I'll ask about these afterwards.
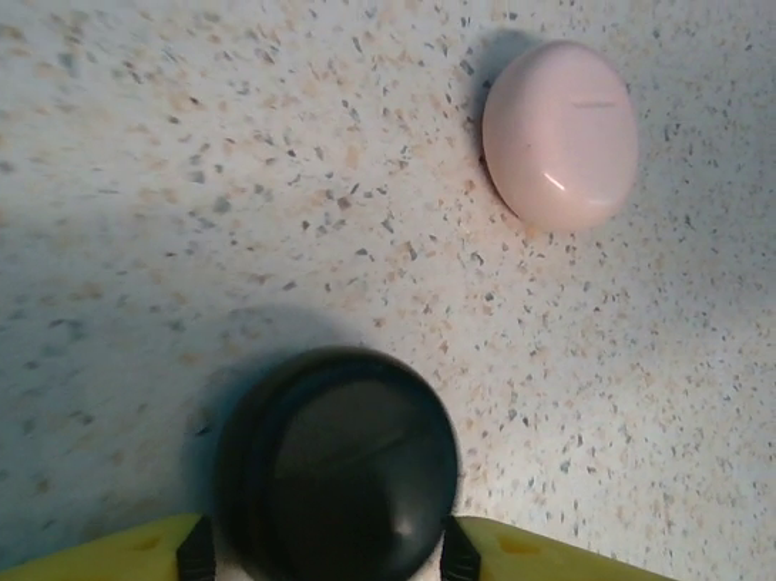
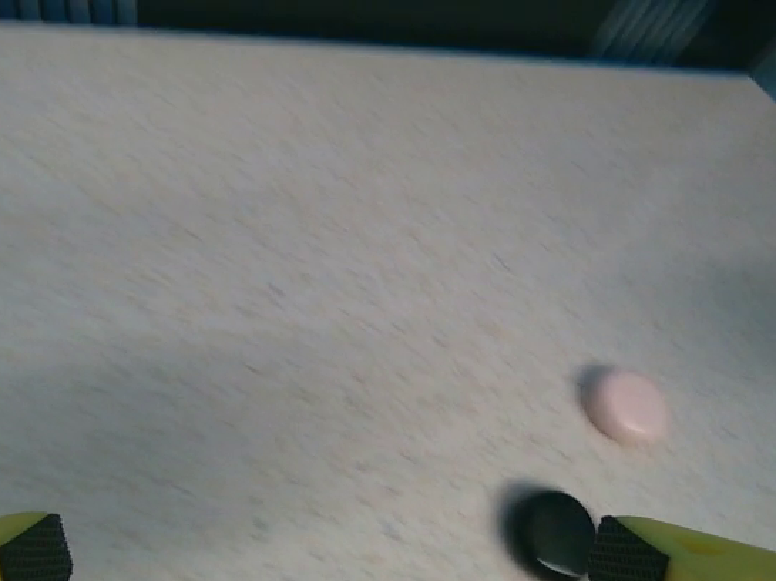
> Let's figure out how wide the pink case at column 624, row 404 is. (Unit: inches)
Roughly 1.9 in.
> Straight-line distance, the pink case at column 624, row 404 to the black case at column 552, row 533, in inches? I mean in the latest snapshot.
Somewhere around 4.1 in.
